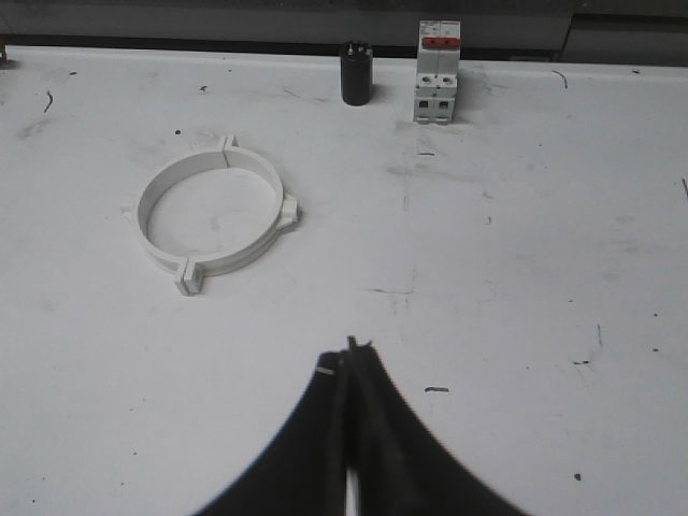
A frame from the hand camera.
Find the depth of the spot at <613, 397>.
=> 339 mm
i need the depth for the spot at <570, 141>
=> 470 mm
Estimate how far from the lens the spot at <185, 337> is.
=> 380 mm
Is the spot at <435, 485> or is the spot at <387, 301> the farther one from the camera?
=> The spot at <387, 301>
